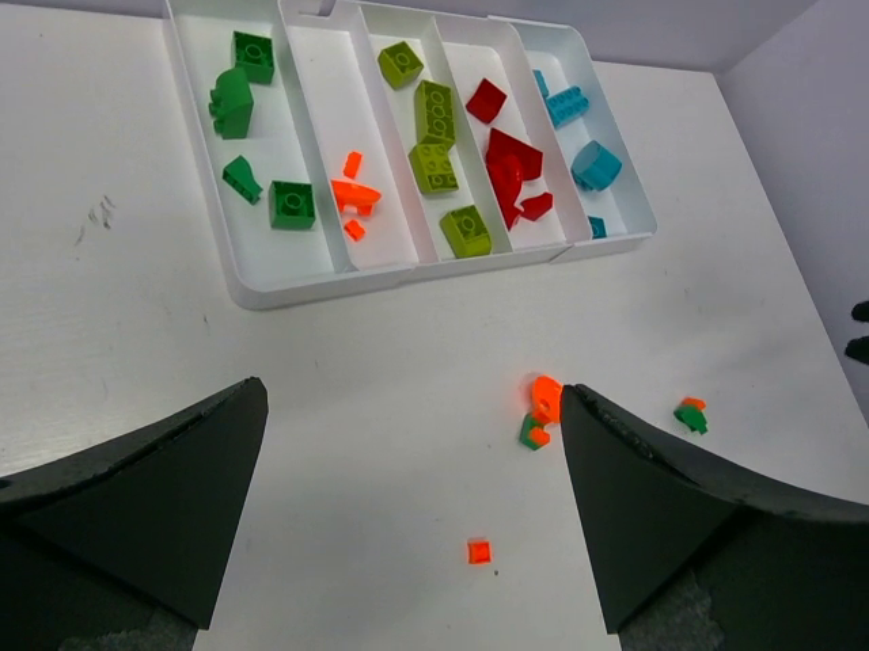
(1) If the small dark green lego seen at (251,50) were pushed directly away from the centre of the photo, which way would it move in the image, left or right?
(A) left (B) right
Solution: A
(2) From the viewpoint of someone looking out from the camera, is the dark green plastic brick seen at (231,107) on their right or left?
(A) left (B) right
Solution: A
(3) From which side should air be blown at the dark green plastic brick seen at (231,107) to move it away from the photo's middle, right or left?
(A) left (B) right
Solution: B
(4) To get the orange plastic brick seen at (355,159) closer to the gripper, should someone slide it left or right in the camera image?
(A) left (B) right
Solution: B
